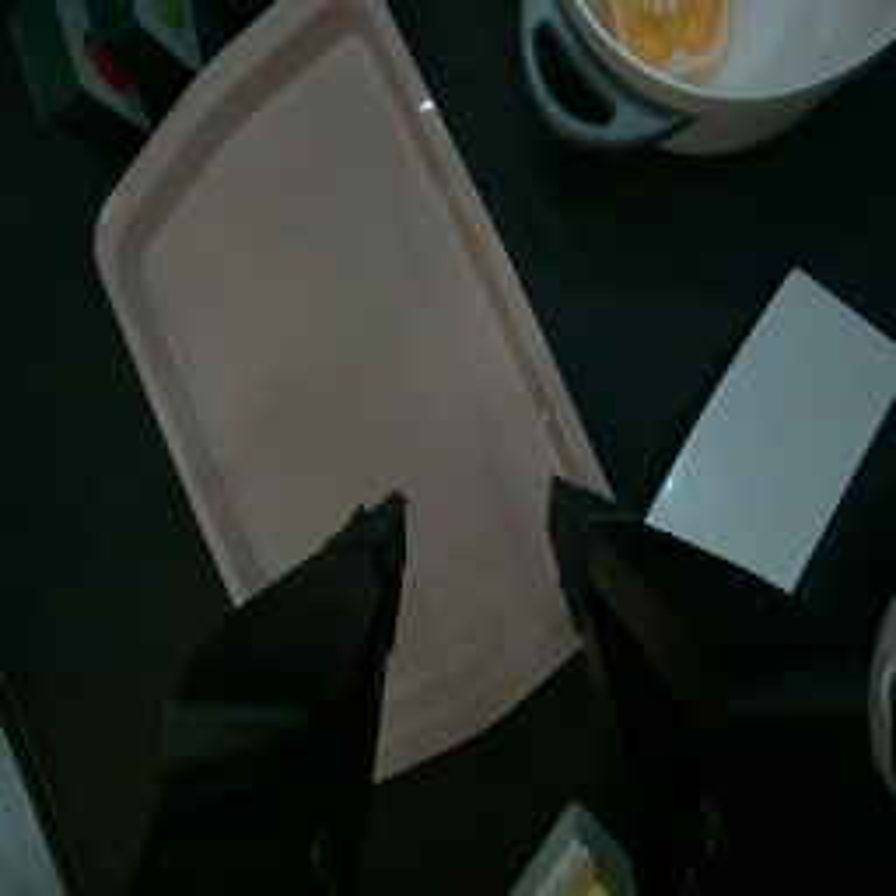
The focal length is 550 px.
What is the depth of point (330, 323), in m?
0.241
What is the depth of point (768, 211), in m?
0.203
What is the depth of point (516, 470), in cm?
22.3
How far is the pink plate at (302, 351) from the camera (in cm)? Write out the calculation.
True span ≈ 16.4 cm
Opposite edges: (177, 458), (525, 303)
Span in the image = sqrt((525 - 177)^2 + (458 - 303)^2) = 381 px
Distance = focal length * true span / span in the image = 550 * 16.4 / 381 = 23.7 cm
